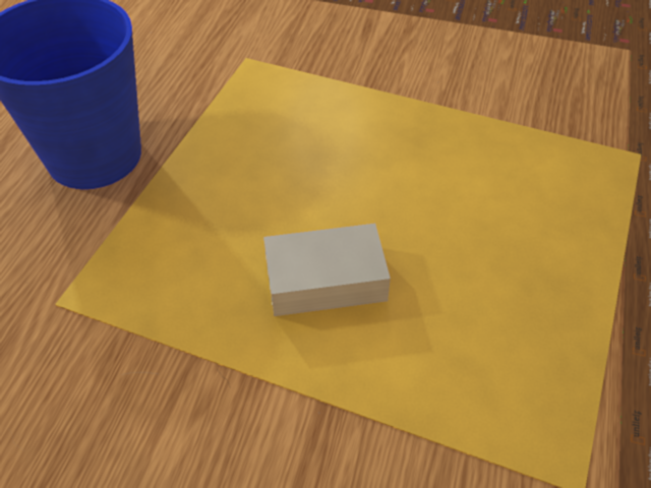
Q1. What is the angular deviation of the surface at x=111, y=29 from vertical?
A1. 8°

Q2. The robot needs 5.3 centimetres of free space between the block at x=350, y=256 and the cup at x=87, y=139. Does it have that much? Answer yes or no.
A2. Yes

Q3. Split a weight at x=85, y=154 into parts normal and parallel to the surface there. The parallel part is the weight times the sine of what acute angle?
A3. 82°

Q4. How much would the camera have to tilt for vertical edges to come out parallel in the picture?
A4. 50°

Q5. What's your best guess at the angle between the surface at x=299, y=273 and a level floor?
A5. 0°

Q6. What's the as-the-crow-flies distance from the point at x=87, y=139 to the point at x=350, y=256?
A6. 17.4 centimetres

